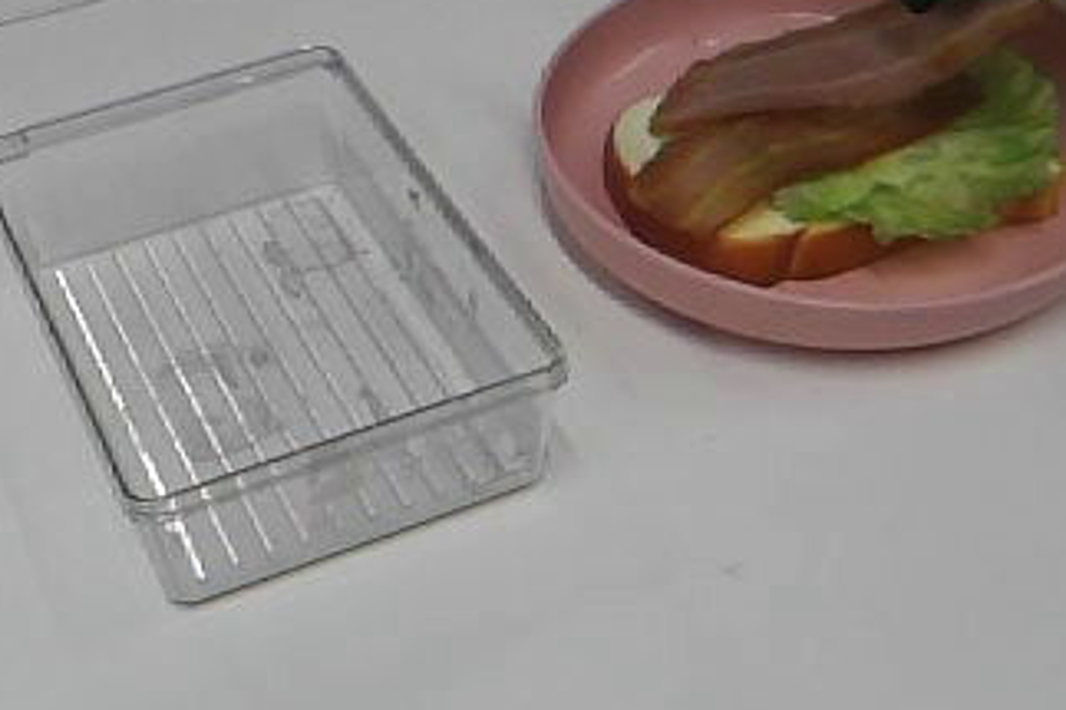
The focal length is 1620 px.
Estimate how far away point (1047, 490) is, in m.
0.483
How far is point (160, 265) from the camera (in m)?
0.575
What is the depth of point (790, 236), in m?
0.530
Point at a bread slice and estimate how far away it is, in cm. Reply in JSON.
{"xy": [764, 249], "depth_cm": 53.3}
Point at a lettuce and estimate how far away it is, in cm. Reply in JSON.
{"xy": [945, 186], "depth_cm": 53.9}
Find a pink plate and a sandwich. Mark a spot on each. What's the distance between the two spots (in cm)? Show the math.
Pink plate: at (945, 292), depth ~ 53.4 cm
Sandwich: at (886, 127), depth ~ 54.9 cm
Gap in the image plane ~ 6.0 cm
Depth gap = 54.9 - 53.4 = 1.5 cm
Straight-line distance = sqrt(gap in the image plane**2 + depth gap**2) = sqrt(6.0**2 + 1.5**2) = 6.2 cm
